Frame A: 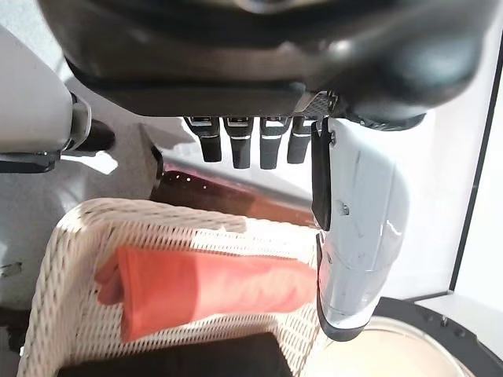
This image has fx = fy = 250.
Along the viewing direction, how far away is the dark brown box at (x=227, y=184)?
0.291 m

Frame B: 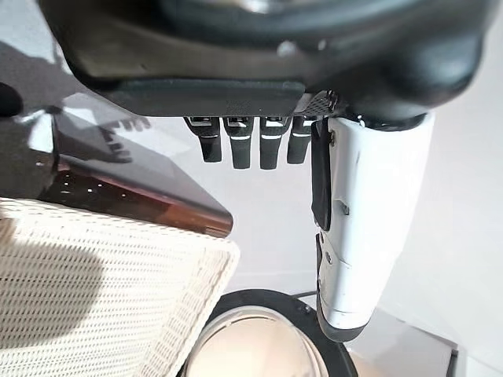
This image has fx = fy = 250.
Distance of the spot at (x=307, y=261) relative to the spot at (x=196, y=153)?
1.082 m

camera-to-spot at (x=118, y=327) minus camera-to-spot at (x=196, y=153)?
-0.435 m

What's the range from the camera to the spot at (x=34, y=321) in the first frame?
0.170 m

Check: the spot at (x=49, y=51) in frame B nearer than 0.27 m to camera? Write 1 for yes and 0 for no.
0

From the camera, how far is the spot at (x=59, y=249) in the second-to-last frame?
0.163 m

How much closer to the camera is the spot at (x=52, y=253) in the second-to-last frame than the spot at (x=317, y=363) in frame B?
0.357 m

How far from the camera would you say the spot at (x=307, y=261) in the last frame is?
1.577 m

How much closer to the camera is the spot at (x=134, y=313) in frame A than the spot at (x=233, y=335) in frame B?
0.351 m

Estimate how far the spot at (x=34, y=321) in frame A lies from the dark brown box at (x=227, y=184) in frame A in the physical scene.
0.192 m

